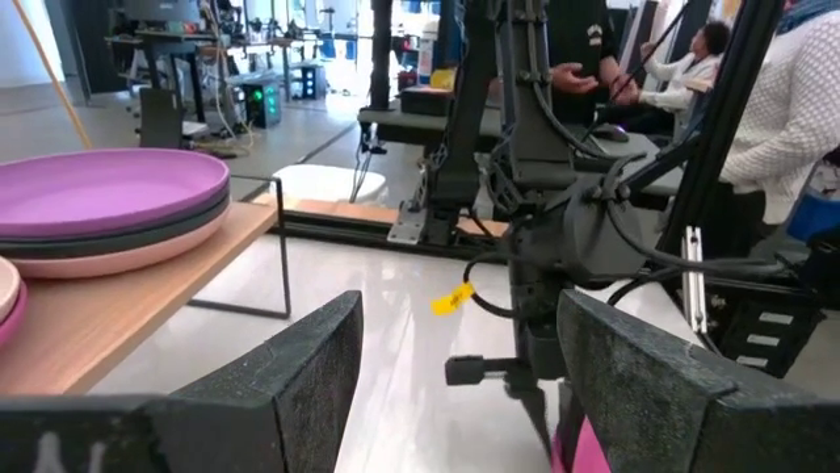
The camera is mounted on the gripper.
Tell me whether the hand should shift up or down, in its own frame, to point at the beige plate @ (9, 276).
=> Down.
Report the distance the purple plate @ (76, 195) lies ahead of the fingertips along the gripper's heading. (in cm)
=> 26.3 centimeters.
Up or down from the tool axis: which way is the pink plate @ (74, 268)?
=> Down.
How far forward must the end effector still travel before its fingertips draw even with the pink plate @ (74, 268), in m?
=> 0.165 meters.
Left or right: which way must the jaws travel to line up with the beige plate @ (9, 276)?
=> Left.
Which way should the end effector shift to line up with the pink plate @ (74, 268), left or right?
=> Left.
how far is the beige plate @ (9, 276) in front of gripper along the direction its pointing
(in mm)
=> 128 millimeters.
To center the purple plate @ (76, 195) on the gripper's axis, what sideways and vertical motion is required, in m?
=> Left 0.316 meters; down 0.033 meters.
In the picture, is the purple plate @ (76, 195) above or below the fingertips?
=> Above.
